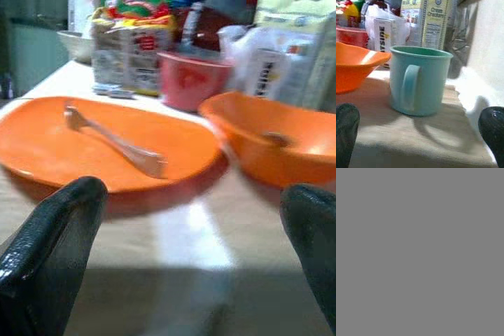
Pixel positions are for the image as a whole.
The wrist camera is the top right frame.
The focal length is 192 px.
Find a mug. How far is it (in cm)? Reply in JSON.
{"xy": [418, 79], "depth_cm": 21.5}
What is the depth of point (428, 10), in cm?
43.9
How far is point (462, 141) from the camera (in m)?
0.198
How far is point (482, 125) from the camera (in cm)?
9.8
